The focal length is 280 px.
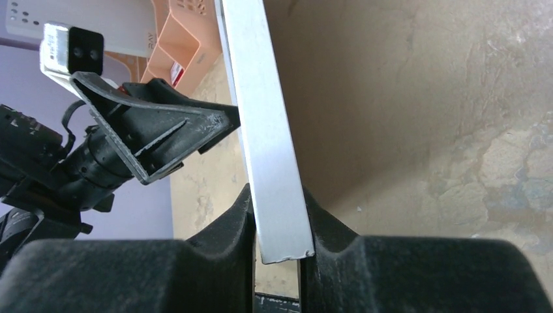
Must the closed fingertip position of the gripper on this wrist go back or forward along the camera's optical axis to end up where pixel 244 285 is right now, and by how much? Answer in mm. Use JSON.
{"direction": "back", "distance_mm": 56}

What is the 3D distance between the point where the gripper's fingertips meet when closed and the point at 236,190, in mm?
327

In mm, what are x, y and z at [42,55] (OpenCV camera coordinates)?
(-206, -91, 241)

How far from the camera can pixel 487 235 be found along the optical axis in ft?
0.66

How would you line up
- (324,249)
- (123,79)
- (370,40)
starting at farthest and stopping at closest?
1. (123,79)
2. (370,40)
3. (324,249)

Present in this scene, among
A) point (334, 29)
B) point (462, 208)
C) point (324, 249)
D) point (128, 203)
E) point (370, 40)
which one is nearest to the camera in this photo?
point (324, 249)

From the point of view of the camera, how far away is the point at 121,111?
0.737 feet

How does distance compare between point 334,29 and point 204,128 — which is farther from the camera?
point 334,29

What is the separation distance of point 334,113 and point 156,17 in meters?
0.51

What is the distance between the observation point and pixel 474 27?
8.17 inches

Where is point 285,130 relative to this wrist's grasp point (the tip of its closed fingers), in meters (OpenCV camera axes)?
(0.003, -0.025, -0.059)

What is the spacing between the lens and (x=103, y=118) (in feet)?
0.72

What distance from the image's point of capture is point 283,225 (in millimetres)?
86

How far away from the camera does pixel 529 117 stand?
7.20 inches

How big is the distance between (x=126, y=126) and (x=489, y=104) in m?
0.28

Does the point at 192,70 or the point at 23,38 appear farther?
the point at 23,38

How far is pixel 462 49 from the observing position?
8.41 inches

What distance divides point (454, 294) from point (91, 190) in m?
0.32

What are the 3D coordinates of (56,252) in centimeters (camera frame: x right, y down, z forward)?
(-2.7, 1.1, 3.4)

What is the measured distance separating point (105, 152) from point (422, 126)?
0.28 metres

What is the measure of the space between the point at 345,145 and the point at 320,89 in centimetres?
7.6

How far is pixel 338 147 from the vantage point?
1.002 ft

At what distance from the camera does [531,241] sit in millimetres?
181

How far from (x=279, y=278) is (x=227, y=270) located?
1.117ft

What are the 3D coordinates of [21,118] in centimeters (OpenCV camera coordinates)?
(-22.8, -3.8, 24.5)

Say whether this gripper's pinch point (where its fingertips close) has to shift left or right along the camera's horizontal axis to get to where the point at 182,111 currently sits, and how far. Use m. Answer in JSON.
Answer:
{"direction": "left", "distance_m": 0.076}

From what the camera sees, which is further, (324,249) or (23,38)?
(23,38)
